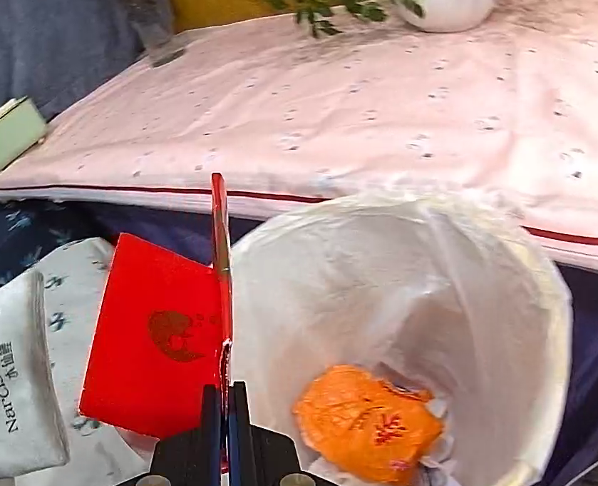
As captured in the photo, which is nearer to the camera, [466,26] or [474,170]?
[474,170]

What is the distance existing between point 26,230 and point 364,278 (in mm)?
686

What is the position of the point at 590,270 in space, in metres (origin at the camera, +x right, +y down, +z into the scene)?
(0.190, 0.011, 0.240)

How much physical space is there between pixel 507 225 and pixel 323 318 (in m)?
0.189

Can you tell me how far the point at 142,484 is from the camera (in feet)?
0.232

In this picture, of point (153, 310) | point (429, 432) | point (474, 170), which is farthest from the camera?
point (429, 432)

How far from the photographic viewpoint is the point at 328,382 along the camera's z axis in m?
0.407

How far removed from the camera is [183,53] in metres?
1.043

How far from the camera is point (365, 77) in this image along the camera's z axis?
0.504 metres

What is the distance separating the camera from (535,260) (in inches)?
9.08

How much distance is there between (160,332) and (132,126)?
62.7cm

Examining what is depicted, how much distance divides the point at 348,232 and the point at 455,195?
88 millimetres

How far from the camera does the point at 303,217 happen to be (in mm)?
329

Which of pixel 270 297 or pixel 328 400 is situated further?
pixel 328 400

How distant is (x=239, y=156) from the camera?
406 millimetres

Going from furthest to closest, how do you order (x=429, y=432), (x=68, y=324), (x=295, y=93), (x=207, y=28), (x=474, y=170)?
(x=207, y=28) → (x=295, y=93) → (x=68, y=324) → (x=429, y=432) → (x=474, y=170)

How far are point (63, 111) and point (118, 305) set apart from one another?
3.633 ft

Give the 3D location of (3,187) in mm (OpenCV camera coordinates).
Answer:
(-588, -129, 747)

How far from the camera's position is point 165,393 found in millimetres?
117

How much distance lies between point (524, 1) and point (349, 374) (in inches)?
26.79

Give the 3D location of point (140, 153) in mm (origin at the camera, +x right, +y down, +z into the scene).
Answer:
(-186, -110, 497)

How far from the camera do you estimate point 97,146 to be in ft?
2.096

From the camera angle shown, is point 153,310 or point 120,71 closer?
point 153,310
